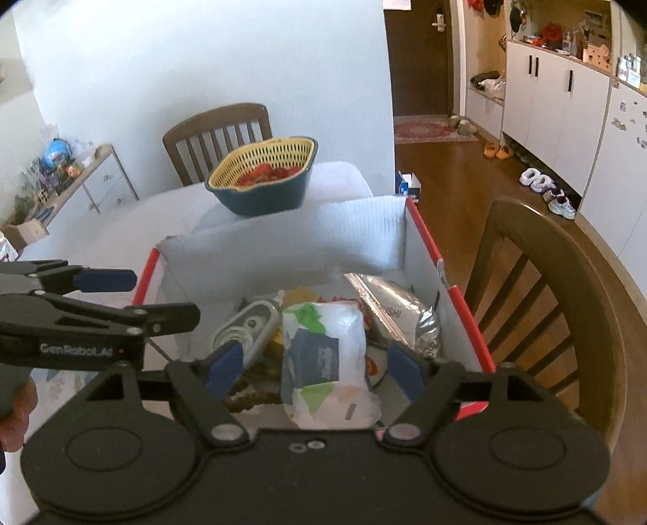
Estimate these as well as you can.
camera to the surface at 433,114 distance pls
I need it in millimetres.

~2583 millimetres

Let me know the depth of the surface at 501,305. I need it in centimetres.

~49.6 centimetres

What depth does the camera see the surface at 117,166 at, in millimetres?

~1152 millimetres

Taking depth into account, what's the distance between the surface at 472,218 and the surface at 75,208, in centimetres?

~195.8 centimetres

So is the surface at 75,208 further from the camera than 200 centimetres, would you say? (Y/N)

N

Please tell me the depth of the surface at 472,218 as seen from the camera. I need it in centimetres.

~155.0 centimetres

